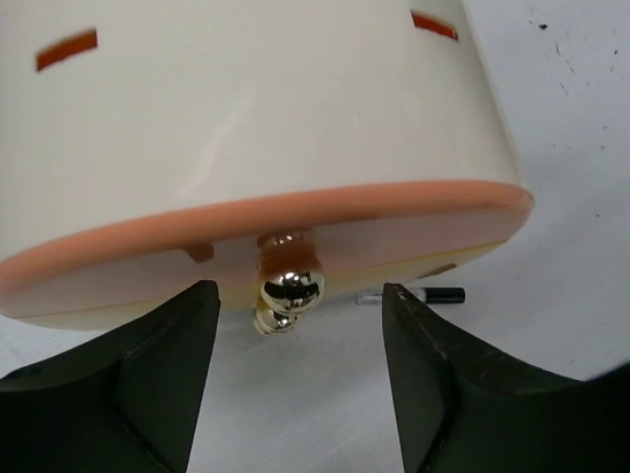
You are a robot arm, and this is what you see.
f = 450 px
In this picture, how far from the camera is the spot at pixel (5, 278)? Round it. I'd estimate 5in.
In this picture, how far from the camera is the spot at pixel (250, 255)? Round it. I'd estimate 5in.
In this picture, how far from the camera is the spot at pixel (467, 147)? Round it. I'd estimate 5in.
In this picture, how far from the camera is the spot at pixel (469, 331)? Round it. I'd estimate 15in.
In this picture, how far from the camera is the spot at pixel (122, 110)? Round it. I'd estimate 5in.
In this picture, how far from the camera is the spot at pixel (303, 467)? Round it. I'd estimate 13in.
